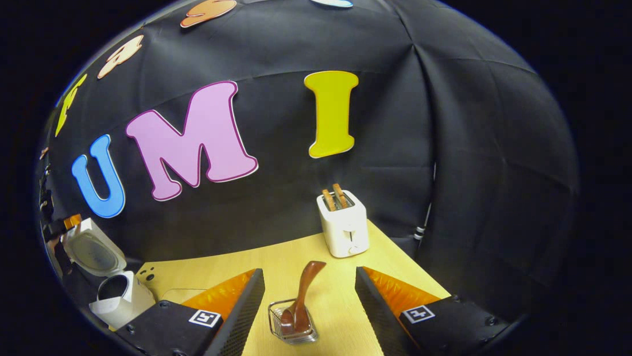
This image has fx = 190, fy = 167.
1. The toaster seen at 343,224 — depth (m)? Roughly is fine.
About 0.48m.
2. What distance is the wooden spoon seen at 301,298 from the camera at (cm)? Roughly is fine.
About 27cm.
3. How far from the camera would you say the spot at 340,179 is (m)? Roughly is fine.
About 0.64m.
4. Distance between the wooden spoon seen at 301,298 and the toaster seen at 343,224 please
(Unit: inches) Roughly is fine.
About 10in.
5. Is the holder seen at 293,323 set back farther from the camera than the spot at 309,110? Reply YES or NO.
NO.
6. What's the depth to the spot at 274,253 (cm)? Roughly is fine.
About 60cm.
